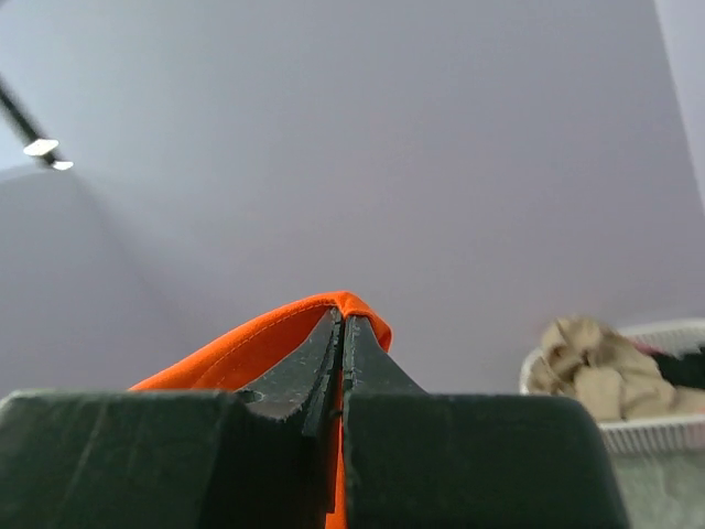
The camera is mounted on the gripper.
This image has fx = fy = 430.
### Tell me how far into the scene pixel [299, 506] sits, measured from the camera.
Looks like 6.3 cm.

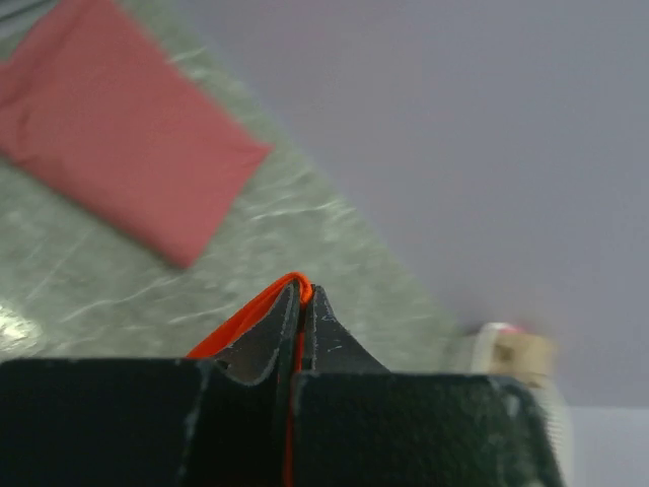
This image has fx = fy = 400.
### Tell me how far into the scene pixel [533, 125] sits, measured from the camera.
Looks like 46.7 cm.

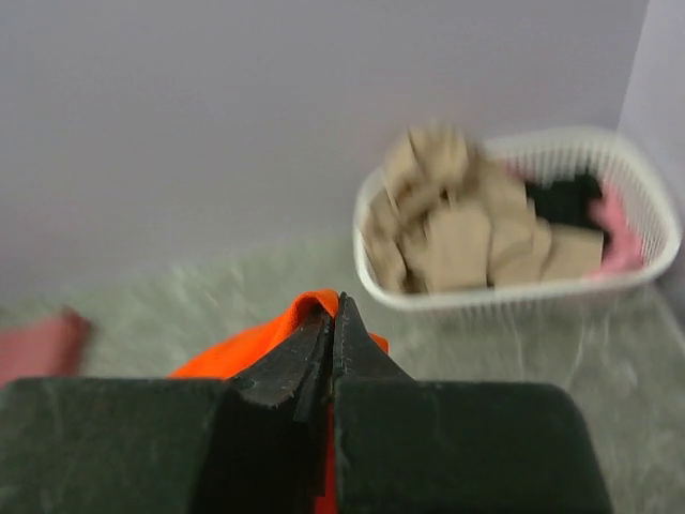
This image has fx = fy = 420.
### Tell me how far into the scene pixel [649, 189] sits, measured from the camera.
Looks like 50.9 cm.

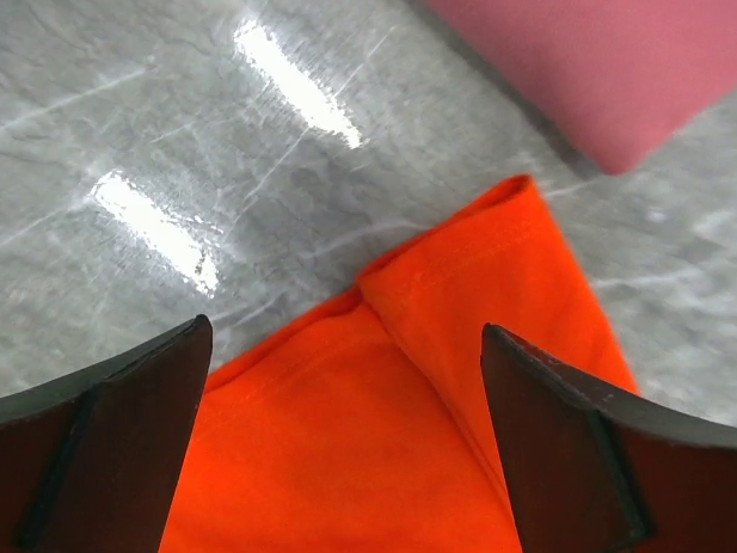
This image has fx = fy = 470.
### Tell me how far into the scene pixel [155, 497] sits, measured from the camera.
Looks like 11.0 cm.

